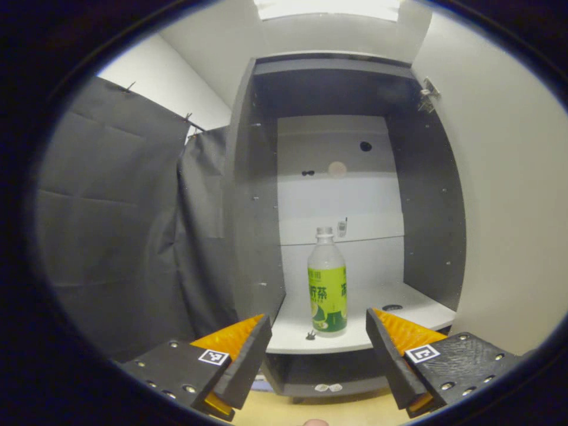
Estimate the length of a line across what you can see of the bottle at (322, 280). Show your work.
True size ≈ 5.9 cm
Edges: (308, 282), (346, 279)
Size in pixels = √((346 − 308)² + (282 − 279)²) = 38 px
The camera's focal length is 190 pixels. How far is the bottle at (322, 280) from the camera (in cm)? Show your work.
Distance from the camera = focal length × true size / size in pixels = 190 × 5.9 / 38 = 29.5 cm
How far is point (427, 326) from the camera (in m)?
0.23
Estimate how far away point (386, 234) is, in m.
0.52
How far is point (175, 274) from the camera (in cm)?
72.9
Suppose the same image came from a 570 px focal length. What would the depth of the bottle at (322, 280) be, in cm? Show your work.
Distance from the camera = focal length × true size / size in pixels = 570 × 5.9 / 38 = 88.5 cm
